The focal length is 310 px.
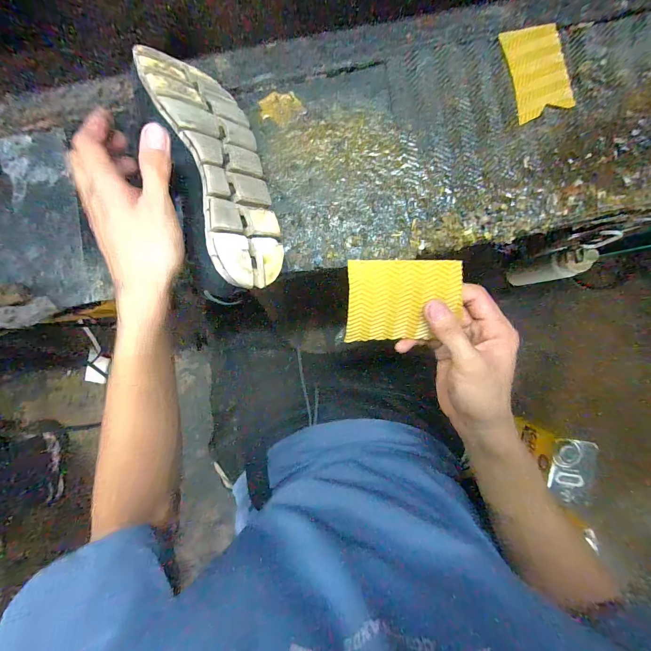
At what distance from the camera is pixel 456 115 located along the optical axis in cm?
37.2

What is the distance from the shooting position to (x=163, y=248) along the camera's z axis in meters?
0.251

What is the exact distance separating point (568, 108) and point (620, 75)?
78 mm

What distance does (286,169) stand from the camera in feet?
1.256

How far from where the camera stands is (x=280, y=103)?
1.251 feet

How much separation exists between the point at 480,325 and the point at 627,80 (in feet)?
1.234

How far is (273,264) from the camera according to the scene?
32.7 centimetres

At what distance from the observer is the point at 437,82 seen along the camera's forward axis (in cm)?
37.3

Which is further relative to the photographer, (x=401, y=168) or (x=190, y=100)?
(x=401, y=168)

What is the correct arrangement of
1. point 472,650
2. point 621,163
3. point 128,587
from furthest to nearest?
1. point 621,163
2. point 128,587
3. point 472,650

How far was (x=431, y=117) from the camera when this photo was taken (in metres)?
0.373

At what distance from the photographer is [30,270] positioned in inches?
15.18

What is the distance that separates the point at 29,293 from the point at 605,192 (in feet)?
2.297

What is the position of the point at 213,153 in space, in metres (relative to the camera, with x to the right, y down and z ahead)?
(-0.111, -0.170, 0.309)

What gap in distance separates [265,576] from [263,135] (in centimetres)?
45.1

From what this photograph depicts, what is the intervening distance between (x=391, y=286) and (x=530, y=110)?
0.297 m

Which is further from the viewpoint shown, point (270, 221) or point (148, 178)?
point (270, 221)

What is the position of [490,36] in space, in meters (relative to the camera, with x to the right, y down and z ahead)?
(0.199, -0.348, 0.378)

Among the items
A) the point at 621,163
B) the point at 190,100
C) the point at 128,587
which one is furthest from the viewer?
the point at 621,163

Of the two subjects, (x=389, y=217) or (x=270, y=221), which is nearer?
(x=270, y=221)

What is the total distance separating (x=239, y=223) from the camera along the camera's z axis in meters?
0.306

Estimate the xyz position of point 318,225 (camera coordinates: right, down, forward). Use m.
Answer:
(-0.008, -0.122, 0.380)

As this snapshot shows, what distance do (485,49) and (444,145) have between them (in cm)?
13.0
